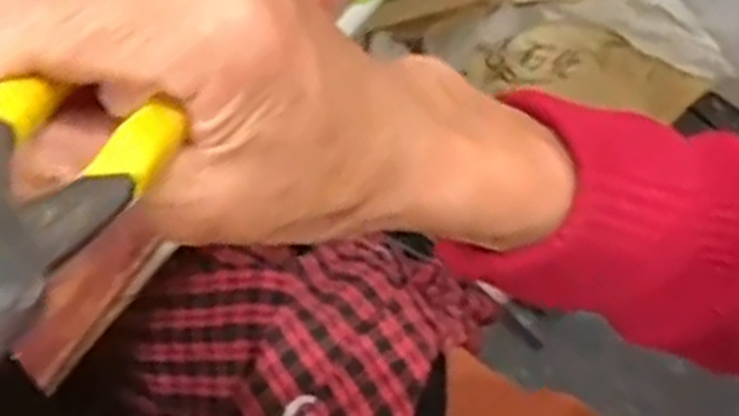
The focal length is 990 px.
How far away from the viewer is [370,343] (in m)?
0.57

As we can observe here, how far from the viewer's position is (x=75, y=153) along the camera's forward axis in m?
0.22

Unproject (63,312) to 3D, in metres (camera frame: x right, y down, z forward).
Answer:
(-0.125, 0.042, 0.395)

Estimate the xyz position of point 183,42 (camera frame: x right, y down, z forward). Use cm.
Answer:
(-4.0, -3.5, 20.7)

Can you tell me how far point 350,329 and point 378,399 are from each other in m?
0.05

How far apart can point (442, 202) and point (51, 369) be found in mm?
202

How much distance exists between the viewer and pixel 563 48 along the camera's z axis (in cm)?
121.8

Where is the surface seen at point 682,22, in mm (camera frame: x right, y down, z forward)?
(362, -219, 1210)

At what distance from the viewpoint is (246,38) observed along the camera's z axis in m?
0.21

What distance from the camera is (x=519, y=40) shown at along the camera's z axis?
3.988 ft

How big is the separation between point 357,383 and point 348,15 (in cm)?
20.4

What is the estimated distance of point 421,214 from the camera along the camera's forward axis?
0.869ft

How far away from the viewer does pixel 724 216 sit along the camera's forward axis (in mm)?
312

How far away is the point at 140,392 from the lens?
0.65m

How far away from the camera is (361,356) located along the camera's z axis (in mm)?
565

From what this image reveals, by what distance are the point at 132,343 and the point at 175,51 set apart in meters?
0.47
